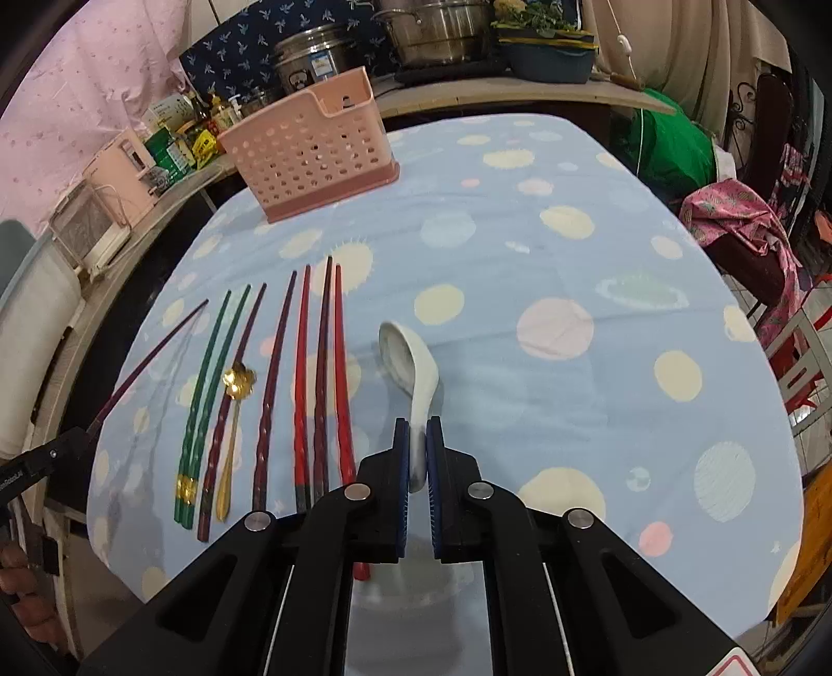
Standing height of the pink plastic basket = 5.2 in.
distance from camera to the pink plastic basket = 11.4 in.
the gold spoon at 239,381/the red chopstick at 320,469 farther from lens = The gold spoon.
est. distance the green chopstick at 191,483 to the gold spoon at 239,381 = 3.6 in.
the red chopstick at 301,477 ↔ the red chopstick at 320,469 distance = 0.5 in.
